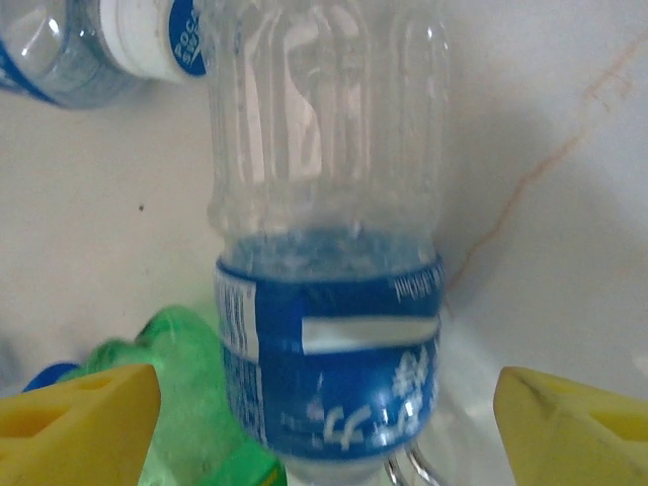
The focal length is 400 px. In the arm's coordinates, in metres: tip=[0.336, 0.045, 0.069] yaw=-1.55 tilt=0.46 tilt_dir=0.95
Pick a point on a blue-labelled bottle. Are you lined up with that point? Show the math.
Blue-labelled bottle: at (351, 390)
Where the gripper would land: (327, 385)
Error right in the image ≈ 0.007 m
Error up in the image ≈ 0.002 m
Image right, in the arm's axes = (cos(yaw), sin(yaw)) = (cos(-1.55), sin(-1.55)) = (0.021, -1.000)
Image up, in the arm's axes = (-sin(yaw), cos(yaw)) = (1.000, 0.021)
Move = error right * image right + error up * image up = 0.007 * (0.021, -1.000) + 0.002 * (1.000, 0.021) = (0.002, -0.007) m
Goal = tip + move = (0.336, 0.045) + (0.002, -0.007) = (0.338, 0.038) m
Length of the move = sqrt(0.002^2 + (-0.007)^2) = 0.007 m
Lined up (within 0.02 m)? 0.007 < 0.02, so yes
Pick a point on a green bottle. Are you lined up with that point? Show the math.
Green bottle: at (198, 444)
Where the gripper would land: (327, 385)
Error right in the image ≈ -0.051 m
Error up in the image ≈ -0.041 m
Image right, in the arm's axes = (cos(yaw), sin(yaw)) = (cos(-1.55), sin(-1.55)) = (0.021, -1.000)
Image up, in the arm's axes = (-sin(yaw), cos(yaw)) = (1.000, 0.021)
Move = error right * image right + error up * image up = -0.051 * (0.021, -1.000) + (-0.041) * (1.000, 0.021) = (-0.042, 0.050) m
Goal = tip + move = (0.336, 0.045) + (-0.042, 0.050) = (0.294, 0.095) m
Length of the move = sqrt((-0.042)^2 + 0.050^2) = 0.065 m
Lined up (within 0.02 m)? 0.065 >= 0.02, so no
